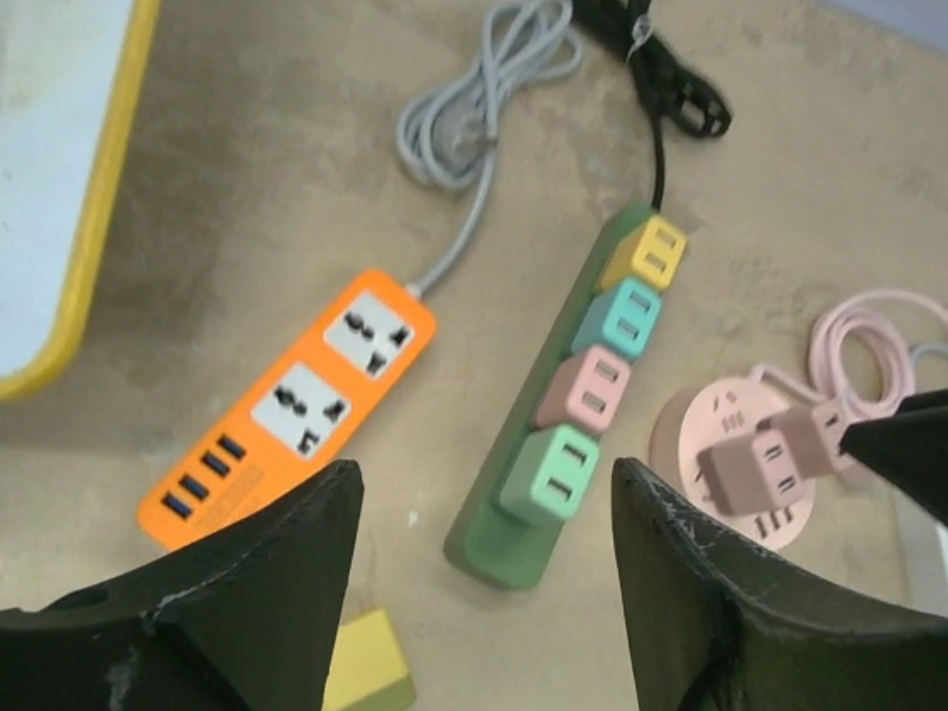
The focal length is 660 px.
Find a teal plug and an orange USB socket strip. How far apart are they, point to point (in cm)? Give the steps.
Teal plug: at (621, 318), depth ≈ 33.0 cm
Orange USB socket strip: at (316, 394), depth ≈ 30.4 cm
Gap across the image ≈ 14.9 cm
Depth gap = 33.0 − 30.4 = 2.6 cm
Straight-line distance = √(gap across the image² + depth gap²) = √(14.9² + 2.6²) = 15.1 cm
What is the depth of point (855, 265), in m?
0.539
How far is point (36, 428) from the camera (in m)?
0.281
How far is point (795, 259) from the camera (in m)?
0.511
